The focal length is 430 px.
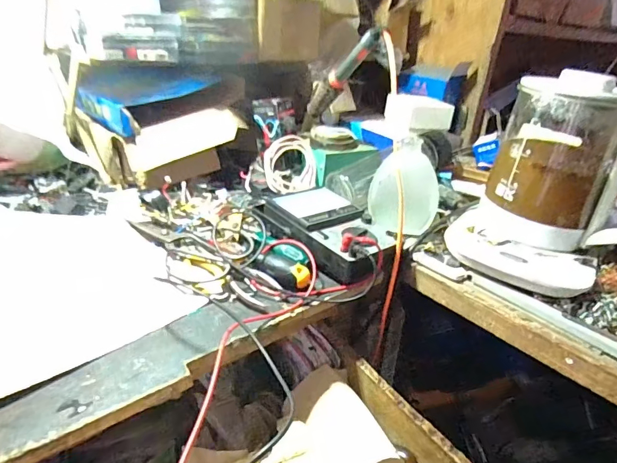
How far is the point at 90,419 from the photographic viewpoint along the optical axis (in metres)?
0.341

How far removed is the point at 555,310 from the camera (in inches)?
18.06

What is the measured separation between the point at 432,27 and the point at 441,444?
3.097ft

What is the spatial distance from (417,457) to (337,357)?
0.140 metres

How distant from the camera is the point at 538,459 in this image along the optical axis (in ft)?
2.285

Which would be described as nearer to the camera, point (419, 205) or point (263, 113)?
point (419, 205)

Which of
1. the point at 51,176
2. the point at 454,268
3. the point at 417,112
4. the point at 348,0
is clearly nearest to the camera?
the point at 454,268

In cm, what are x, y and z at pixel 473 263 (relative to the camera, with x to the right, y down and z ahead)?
(20.1, 3.9, 52.0)

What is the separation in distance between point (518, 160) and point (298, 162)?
359mm

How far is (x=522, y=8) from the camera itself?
3.466 feet

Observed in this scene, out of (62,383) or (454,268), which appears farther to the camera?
(454,268)

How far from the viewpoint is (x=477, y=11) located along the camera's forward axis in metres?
0.939

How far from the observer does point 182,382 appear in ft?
1.255

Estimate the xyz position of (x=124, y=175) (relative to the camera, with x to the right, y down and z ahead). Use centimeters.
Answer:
(-27.8, -8.5, 64.7)

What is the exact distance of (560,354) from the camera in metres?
0.433

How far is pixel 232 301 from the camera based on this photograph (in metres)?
0.474

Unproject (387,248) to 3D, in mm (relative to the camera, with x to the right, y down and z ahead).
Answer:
(101, 22, 551)

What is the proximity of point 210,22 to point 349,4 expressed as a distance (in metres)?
0.381

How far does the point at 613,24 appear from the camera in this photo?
4.140 ft

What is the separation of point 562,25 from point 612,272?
0.935 meters

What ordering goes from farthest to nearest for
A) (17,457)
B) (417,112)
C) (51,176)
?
(417,112) → (51,176) → (17,457)

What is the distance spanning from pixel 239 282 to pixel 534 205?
38.6cm

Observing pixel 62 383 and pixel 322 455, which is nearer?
pixel 62 383
